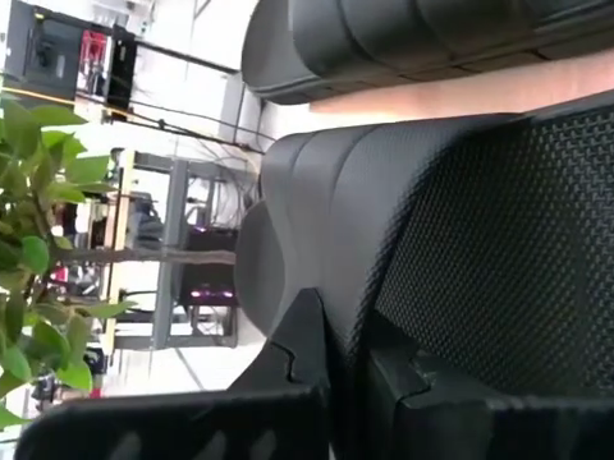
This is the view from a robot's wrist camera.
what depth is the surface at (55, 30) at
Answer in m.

2.241 m

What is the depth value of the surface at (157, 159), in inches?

96.0 in

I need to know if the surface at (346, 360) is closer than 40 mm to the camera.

no

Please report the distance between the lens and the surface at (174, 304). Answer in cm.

248.6 cm

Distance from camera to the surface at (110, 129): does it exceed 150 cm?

yes

